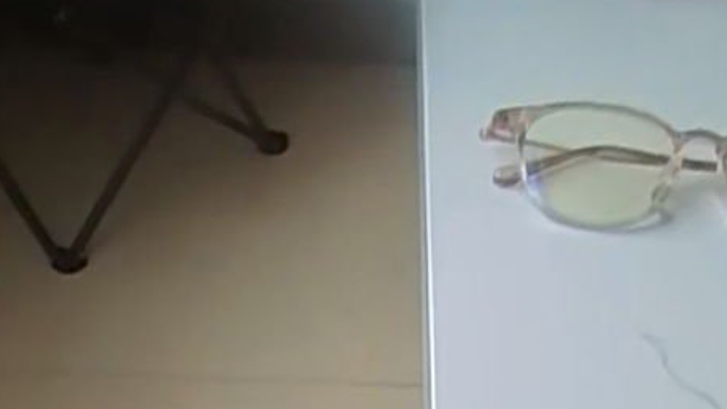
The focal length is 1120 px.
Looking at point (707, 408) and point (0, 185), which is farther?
point (0, 185)

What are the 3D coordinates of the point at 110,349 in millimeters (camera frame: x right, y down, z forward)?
(-280, 161, 1252)

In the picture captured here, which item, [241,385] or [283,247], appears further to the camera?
[283,247]

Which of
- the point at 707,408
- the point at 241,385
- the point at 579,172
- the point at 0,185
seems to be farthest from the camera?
the point at 0,185

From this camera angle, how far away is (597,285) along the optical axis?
329 millimetres

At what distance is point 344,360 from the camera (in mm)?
1206

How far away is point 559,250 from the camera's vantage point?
1.112 ft

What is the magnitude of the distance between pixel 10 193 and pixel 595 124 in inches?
48.72

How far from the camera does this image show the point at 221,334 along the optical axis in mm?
1217

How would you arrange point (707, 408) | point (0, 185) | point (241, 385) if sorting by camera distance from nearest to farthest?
1. point (707, 408)
2. point (241, 385)
3. point (0, 185)

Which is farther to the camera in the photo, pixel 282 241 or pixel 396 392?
pixel 282 241

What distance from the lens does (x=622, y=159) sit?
371 millimetres

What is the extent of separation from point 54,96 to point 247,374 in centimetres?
43.0

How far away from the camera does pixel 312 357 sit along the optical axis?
3.952 ft

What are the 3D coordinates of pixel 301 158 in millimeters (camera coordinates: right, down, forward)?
(-81, -60, 1483)

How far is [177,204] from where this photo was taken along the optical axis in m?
1.469

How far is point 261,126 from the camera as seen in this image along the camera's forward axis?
1444 millimetres

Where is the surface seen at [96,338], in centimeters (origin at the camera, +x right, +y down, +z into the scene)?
(-30.1, 15.1, 127.5)

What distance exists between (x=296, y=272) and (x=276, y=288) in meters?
0.029

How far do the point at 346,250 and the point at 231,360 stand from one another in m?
0.185

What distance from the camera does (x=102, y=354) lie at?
124.8 centimetres

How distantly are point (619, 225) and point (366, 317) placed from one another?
0.882m

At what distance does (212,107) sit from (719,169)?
109.5 cm
